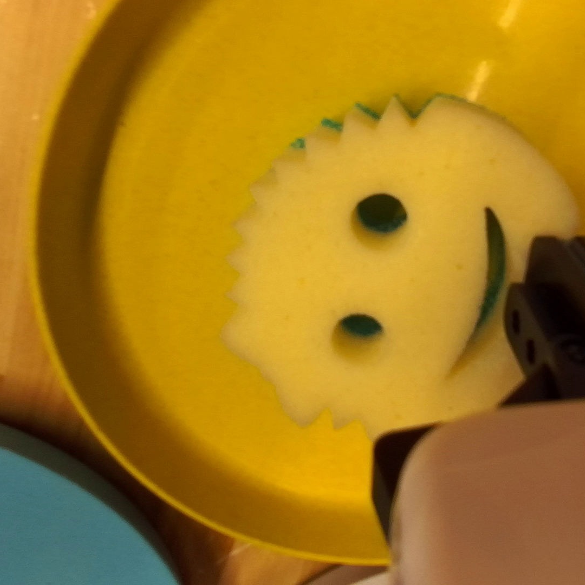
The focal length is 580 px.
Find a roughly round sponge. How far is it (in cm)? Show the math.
Location: (407, 202)
Edge pixels: (333, 422), (453, 97)
Span in pixels = √((453 − 333)² + (422 − 97)²) = 346 px
Real span ≈ 9.8 cm
Depth = focal length × real span ÷ span in pixels = 580 × 9.8 ÷ 346 = 16.4 cm
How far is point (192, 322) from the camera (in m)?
0.208
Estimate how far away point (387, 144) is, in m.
0.151
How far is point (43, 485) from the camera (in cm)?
23.1
